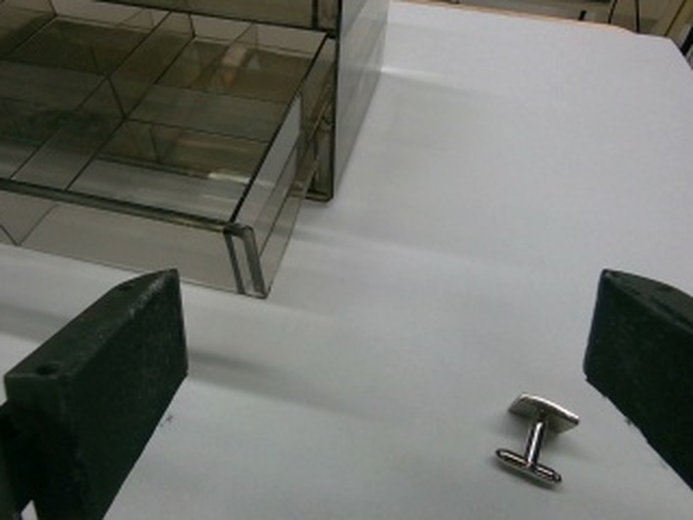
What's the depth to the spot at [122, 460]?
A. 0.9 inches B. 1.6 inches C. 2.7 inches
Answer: C. 2.7 inches
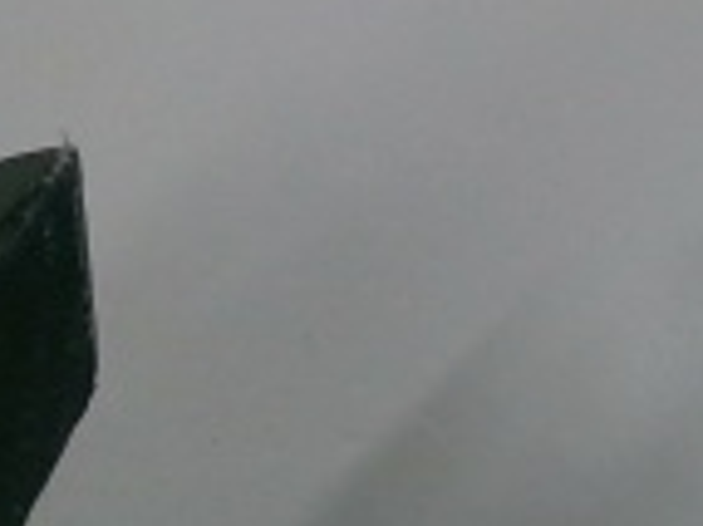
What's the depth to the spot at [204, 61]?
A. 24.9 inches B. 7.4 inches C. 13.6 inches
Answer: B. 7.4 inches
